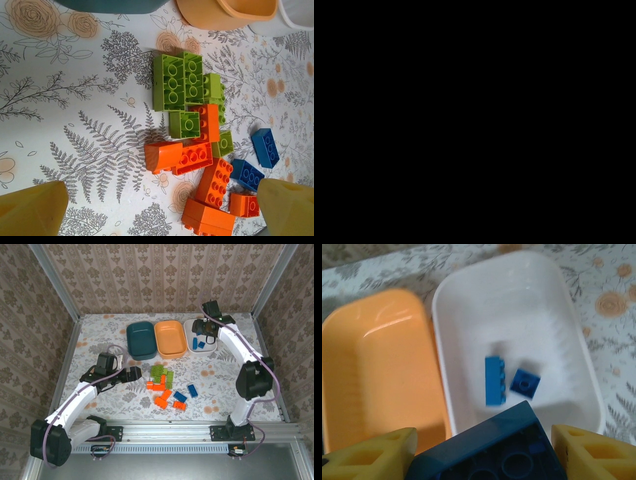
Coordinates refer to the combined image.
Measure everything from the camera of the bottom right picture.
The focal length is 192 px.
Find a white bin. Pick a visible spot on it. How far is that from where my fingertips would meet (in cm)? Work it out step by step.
Where the fingertips would meet: at (482, 434), depth ≈ 9.3 cm
White bin: at (518, 303), depth ≈ 28.9 cm
Ahead = object depth − fingertip depth = 28.9 − 9.3 = 19.6 cm
Right of the fingertips ≈ 5.6 cm
Down from the fingertips ≈ -12.4 cm
Total distance = √(ahead² + right² + down²) = √(19.6² + 5.6² + (-12.4)²) = 23.9 cm
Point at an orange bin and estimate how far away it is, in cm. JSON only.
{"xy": [381, 372], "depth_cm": 31.2}
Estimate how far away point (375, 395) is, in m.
0.307
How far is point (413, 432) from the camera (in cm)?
9.2
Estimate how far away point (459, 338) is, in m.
0.292
